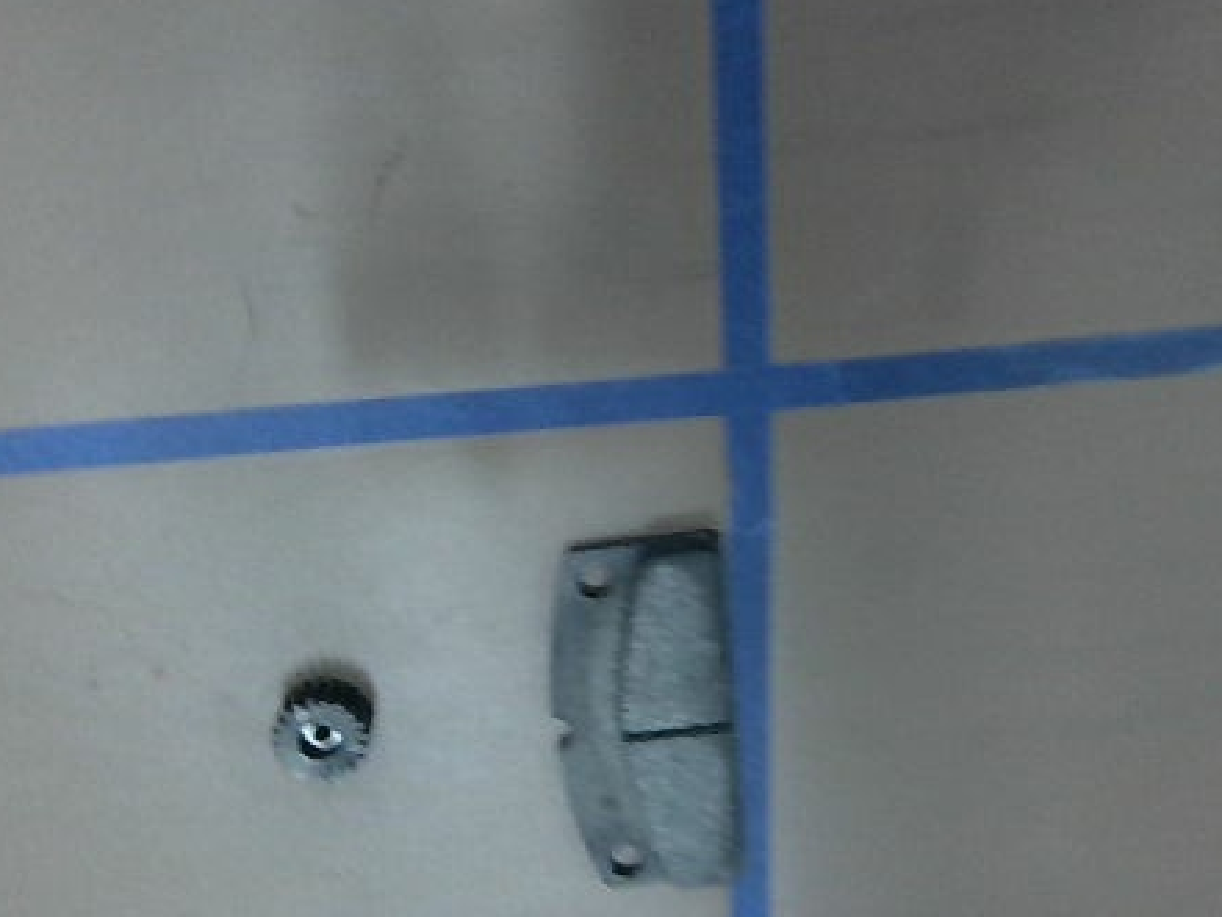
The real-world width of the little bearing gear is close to 2.2 centimeters.
